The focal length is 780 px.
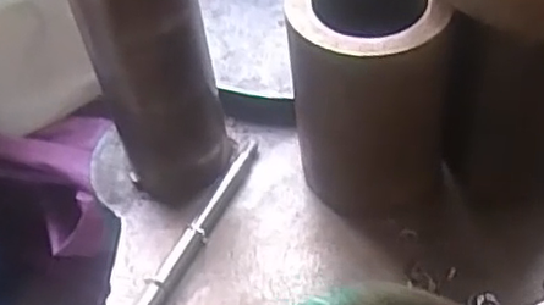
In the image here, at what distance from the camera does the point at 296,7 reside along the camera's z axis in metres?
0.403

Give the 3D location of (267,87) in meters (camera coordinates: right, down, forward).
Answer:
(-0.003, -0.043, 0.519)

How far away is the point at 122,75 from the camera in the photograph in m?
0.431

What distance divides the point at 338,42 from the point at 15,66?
53.7cm

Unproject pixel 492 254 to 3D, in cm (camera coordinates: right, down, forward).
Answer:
(13.0, 6.0, 44.8)

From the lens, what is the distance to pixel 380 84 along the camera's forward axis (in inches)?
15.29

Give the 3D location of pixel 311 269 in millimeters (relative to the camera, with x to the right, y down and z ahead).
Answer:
(23, 68, 454)

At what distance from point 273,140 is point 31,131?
0.467 metres

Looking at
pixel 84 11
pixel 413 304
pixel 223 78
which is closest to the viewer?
pixel 413 304

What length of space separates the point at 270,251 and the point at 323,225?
36 millimetres

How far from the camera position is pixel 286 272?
45.4 cm

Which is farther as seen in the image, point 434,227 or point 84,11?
point 434,227

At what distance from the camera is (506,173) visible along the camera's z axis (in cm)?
45.2

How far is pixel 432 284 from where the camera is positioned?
434 mm

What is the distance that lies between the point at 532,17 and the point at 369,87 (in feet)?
0.289

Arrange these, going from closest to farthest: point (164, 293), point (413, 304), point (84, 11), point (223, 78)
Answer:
point (413, 304) < point (84, 11) < point (164, 293) < point (223, 78)

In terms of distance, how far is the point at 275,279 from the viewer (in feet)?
1.476

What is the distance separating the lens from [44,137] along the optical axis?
0.912 m

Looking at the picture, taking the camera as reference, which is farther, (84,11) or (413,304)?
(84,11)

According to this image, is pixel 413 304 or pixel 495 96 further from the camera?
pixel 495 96

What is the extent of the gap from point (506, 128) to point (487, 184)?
0.046m

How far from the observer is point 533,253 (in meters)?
0.443

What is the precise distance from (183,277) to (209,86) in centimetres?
11.3
